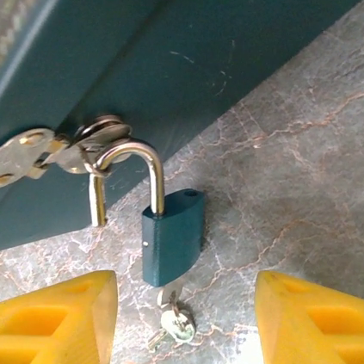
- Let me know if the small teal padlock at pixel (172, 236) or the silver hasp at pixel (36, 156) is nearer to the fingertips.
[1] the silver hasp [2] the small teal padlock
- 2
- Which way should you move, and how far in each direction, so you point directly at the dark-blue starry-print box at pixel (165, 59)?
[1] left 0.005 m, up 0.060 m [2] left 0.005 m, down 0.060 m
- 1
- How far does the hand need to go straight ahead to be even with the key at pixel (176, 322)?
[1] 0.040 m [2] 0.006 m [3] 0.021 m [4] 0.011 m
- 3
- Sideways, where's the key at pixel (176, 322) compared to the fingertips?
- left 0.004 m
